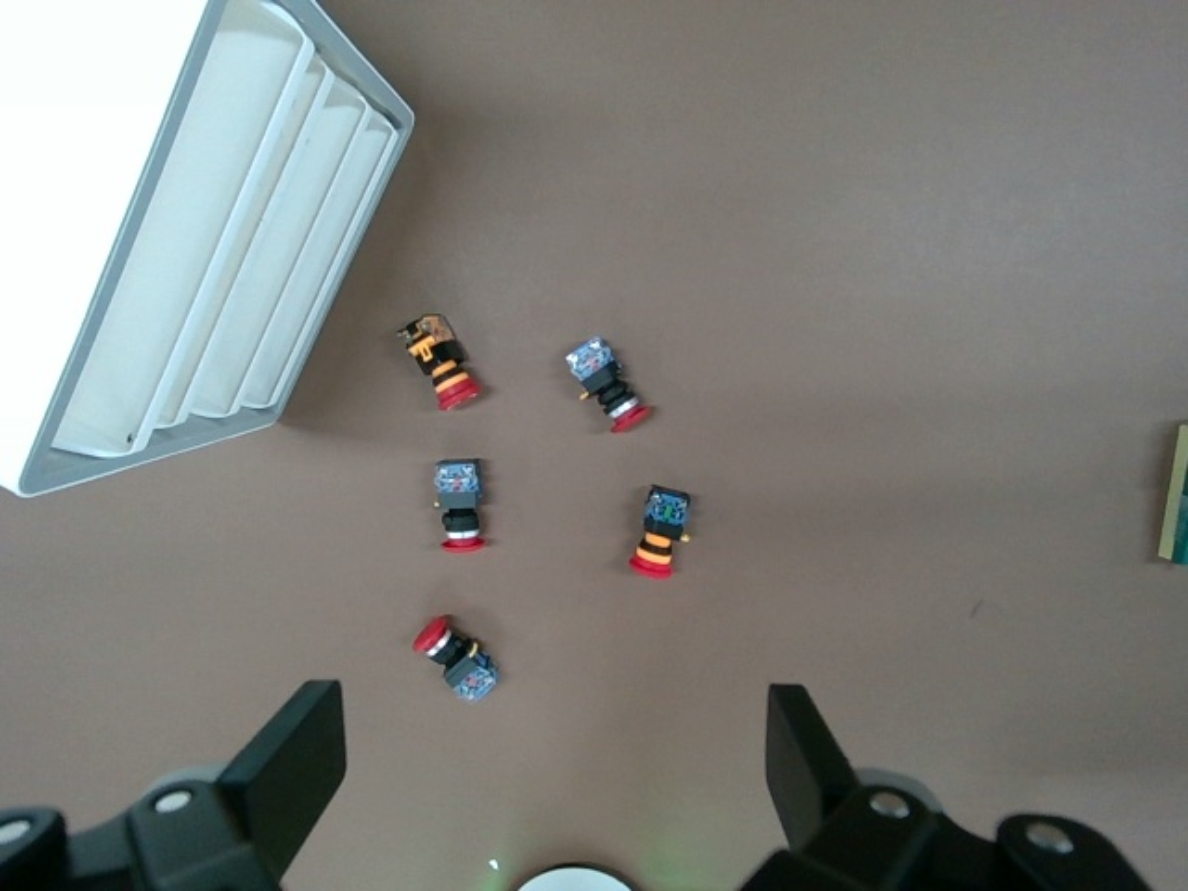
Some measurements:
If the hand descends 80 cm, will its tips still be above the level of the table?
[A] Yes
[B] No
[B] No
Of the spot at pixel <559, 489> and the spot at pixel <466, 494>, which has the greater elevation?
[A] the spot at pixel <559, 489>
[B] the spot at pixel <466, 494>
[B] the spot at pixel <466, 494>
